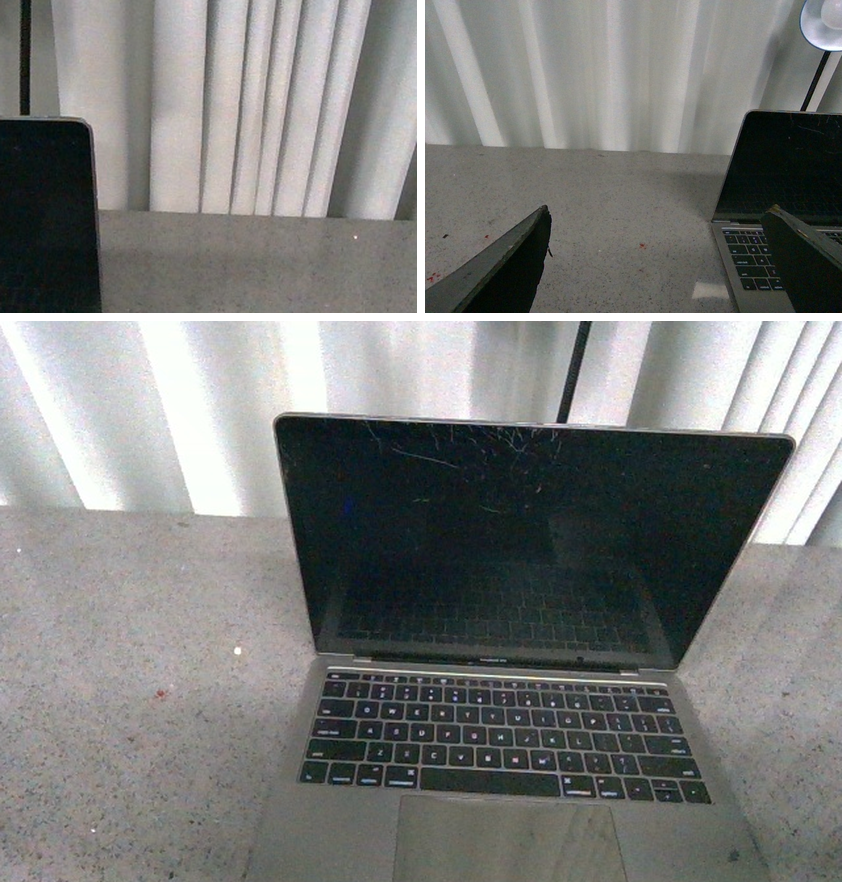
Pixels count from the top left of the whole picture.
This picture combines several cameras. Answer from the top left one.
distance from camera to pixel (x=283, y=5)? about 519 mm
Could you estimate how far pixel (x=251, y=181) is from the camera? about 616 mm
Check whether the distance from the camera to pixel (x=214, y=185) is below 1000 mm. yes
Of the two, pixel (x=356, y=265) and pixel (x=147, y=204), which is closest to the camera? pixel (x=356, y=265)
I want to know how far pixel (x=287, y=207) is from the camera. about 638 mm
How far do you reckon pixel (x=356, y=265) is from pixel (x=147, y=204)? about 259 mm
